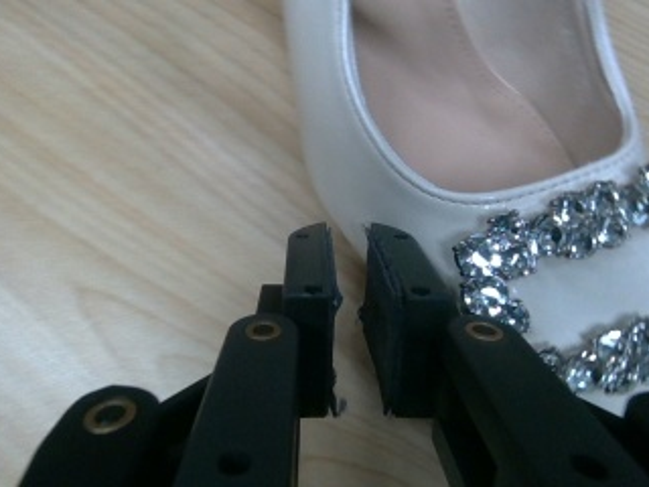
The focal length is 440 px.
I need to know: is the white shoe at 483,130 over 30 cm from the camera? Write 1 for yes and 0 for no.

0

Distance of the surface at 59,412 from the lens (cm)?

11.0 cm

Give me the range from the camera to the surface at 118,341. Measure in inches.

4.6 in

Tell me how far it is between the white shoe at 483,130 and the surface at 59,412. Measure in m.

0.150 m

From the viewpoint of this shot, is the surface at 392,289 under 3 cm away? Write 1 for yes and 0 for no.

0

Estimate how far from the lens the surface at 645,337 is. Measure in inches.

4.4 in

